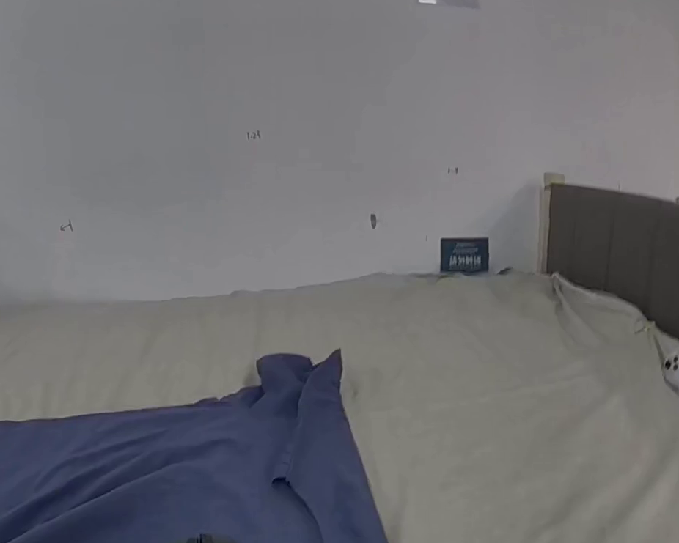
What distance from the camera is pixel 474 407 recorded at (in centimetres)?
57.3

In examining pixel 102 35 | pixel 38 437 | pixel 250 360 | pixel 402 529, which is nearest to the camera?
pixel 402 529

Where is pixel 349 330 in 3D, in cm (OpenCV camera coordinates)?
(2.2, 11.9, 86.4)

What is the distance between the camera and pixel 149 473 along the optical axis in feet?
1.295

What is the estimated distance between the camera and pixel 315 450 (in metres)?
0.448

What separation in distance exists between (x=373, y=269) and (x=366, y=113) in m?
0.488

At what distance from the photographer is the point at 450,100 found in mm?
1300

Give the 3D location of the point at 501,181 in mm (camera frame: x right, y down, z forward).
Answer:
(555, -313, 1374)

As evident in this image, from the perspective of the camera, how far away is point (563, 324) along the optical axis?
85.4 cm

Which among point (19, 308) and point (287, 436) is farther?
point (19, 308)

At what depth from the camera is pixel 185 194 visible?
1.222 m

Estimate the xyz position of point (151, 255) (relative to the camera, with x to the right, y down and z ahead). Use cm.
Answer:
(-58.8, -6.6, 123.7)

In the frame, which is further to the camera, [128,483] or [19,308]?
[19,308]

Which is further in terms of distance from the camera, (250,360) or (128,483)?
(250,360)

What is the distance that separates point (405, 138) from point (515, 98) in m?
0.448

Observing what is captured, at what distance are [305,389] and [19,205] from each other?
1.239 meters

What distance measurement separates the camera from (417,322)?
0.897 m

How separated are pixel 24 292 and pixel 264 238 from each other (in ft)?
2.886

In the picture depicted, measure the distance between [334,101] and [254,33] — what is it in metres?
0.318

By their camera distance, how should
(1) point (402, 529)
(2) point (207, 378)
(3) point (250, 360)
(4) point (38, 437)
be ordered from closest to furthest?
(1) point (402, 529), (4) point (38, 437), (2) point (207, 378), (3) point (250, 360)

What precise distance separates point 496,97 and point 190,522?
1.461 m

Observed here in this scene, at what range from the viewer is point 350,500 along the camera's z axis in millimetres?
379

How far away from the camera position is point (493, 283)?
3.860 ft
